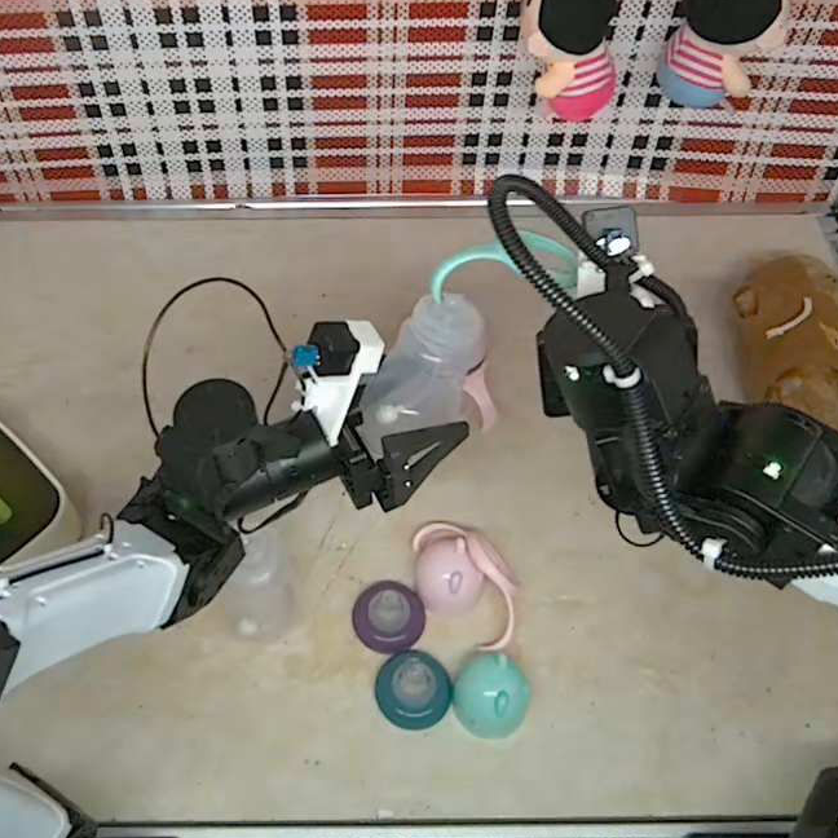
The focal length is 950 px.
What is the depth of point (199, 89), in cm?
115.4
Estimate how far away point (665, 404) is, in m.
0.489
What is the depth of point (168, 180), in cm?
127.4
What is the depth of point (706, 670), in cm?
86.4
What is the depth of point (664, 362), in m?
0.486
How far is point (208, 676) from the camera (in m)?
0.863
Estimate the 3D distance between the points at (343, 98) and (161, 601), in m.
0.717
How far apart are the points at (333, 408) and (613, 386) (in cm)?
26.8
